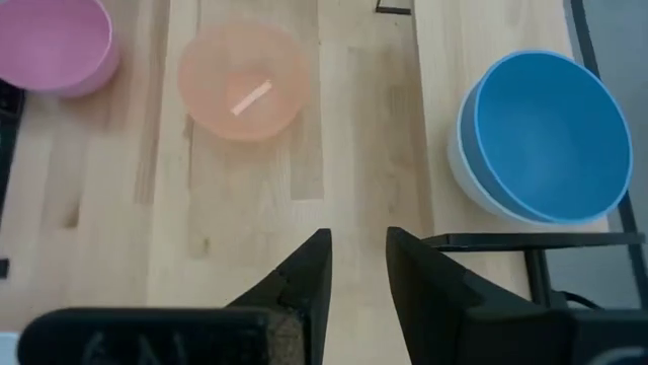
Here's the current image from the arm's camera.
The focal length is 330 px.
[request] Am I, at my fingertips, closer than 70 cm to the blue bowl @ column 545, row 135? Write 1 for yes and 0 for no.
[reply] 1
